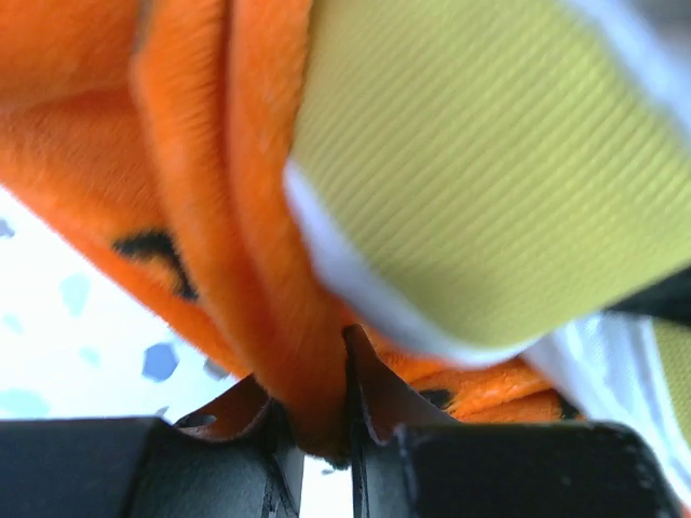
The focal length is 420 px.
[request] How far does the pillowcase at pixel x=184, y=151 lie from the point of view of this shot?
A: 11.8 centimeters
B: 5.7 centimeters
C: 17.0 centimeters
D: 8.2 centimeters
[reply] D
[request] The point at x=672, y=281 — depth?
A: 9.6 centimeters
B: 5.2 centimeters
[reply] A
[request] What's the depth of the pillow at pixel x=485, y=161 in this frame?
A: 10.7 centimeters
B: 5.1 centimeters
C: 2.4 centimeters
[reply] B
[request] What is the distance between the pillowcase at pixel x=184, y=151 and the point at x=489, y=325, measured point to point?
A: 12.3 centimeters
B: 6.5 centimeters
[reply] B
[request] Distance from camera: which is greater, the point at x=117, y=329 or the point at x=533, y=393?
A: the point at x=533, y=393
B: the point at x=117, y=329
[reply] A
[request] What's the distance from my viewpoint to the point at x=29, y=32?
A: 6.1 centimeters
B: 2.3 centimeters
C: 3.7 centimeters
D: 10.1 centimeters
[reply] D
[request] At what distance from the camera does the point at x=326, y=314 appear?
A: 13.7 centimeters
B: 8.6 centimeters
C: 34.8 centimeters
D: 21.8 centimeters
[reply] B
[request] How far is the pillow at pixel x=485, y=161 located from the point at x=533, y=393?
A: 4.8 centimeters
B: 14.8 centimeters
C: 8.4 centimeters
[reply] B
